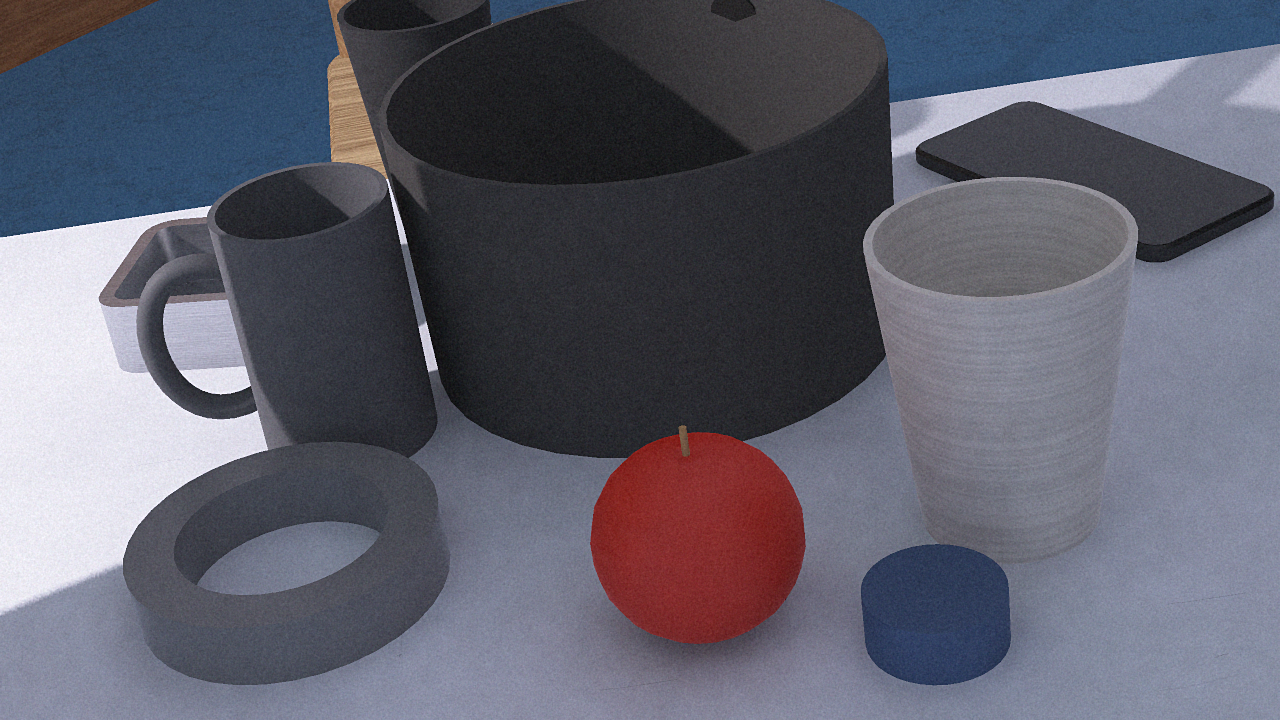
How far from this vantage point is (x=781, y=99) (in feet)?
2.775

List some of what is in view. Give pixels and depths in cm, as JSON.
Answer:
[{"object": "phone", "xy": [1106, 163], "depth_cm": 88.2}]

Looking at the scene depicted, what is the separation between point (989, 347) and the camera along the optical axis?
0.596 meters

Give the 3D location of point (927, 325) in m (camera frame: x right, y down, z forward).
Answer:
(0.089, -0.011, 0.602)

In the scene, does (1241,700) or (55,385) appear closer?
(1241,700)

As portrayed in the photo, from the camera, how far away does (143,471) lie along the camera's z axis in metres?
0.774

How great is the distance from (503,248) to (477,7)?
19.6 cm

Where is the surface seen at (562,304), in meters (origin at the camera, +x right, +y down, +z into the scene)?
(-0.028, -0.020, 0.705)

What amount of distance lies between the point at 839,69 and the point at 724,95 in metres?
0.069

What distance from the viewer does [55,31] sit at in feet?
12.431

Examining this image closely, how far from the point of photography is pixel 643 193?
0.677 metres

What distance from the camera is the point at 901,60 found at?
3184mm

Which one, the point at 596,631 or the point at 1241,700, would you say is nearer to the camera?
the point at 1241,700

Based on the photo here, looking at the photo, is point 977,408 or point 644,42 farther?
point 644,42

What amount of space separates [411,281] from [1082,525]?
1.181ft

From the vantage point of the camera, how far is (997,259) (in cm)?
66.7

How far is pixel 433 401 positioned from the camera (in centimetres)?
77.4

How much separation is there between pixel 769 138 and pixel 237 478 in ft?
0.947
